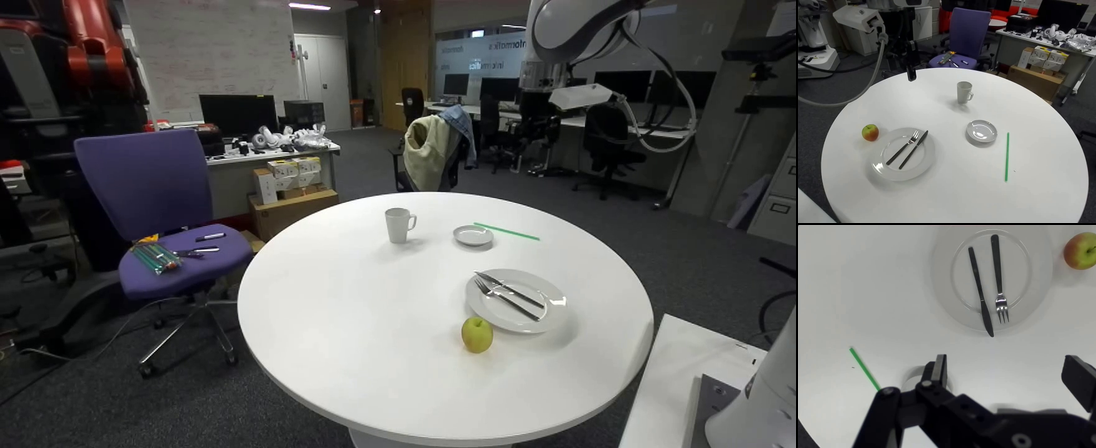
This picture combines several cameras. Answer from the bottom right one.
camera depth of pixel (1050, 292) (inches):
18
more remote of the saucer seen at (909, 381) and the knife seen at (978, 283):
saucer
the plate seen at (942, 277) camera depth (inches):
19
pixel (798, 256) distance to camera (inches):
20
